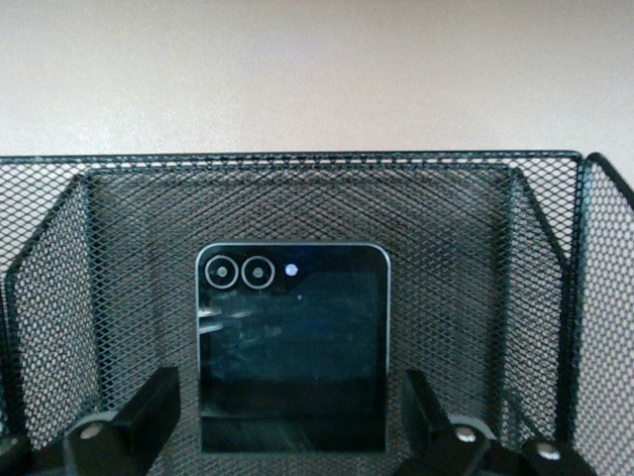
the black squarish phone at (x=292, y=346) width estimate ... 3 inches
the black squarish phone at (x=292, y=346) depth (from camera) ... 6 inches
